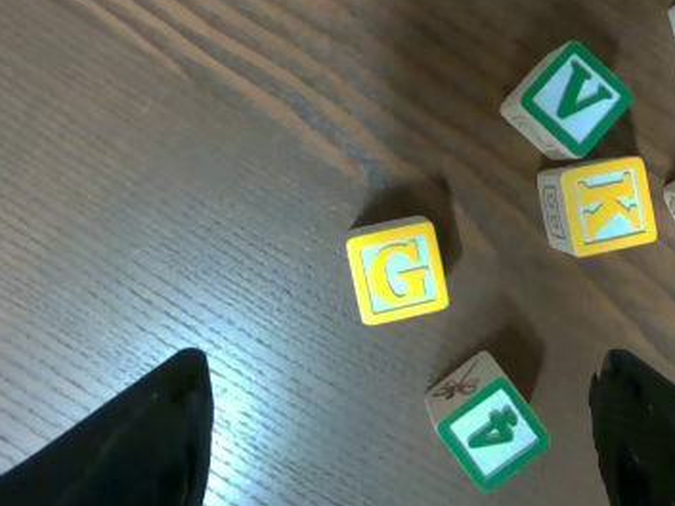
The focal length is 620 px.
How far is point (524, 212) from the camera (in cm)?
24.1
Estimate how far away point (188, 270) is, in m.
0.233
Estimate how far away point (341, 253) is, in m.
0.237
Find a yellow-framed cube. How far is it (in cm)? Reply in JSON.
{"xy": [391, 249], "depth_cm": 20.8}
